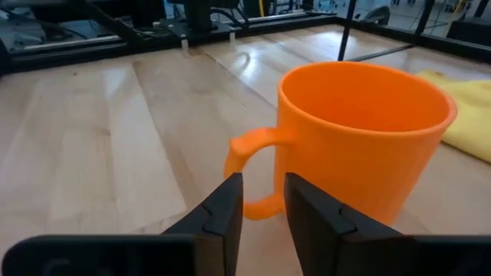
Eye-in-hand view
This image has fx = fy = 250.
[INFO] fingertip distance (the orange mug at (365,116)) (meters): 0.076
